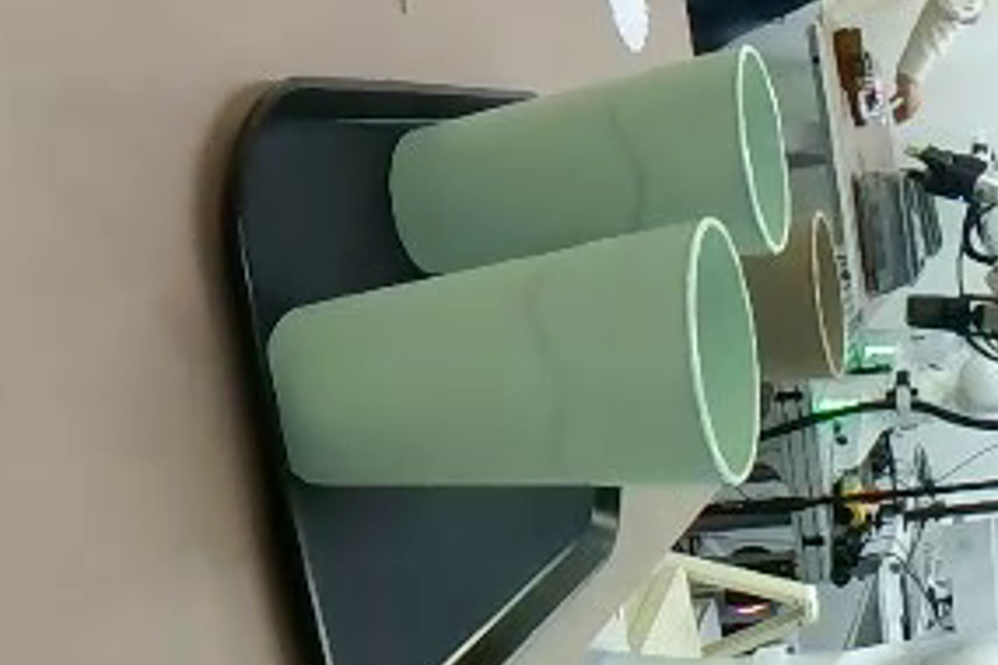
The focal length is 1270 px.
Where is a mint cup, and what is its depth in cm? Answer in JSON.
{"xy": [590, 365], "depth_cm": 36.8}
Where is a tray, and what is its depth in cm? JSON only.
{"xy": [418, 593], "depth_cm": 52.7}
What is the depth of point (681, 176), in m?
0.460
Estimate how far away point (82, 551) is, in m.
0.323
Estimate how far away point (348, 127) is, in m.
0.483
